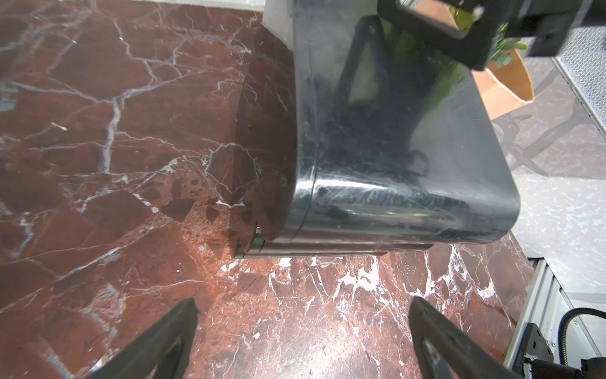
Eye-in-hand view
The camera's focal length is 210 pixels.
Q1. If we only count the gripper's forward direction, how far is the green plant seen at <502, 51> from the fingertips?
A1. 29.3 centimetres

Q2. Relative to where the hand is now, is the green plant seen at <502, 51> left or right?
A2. Right

